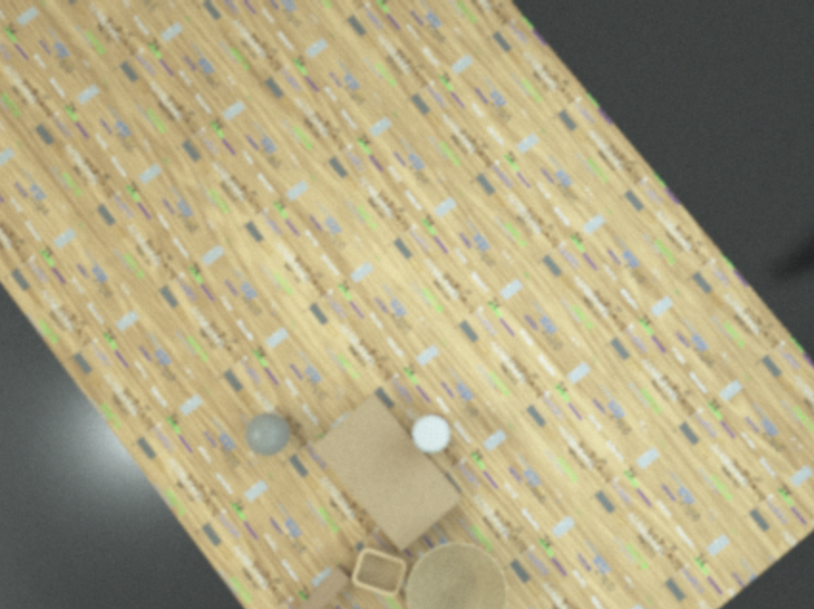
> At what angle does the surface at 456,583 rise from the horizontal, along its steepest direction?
~0 degrees
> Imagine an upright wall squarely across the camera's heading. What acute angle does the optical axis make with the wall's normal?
~81 degrees
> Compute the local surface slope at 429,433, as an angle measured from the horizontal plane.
~0 degrees
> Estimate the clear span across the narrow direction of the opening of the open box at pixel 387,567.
~2 inches
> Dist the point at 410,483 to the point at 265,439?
~9 inches
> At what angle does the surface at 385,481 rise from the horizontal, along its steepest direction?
~0 degrees
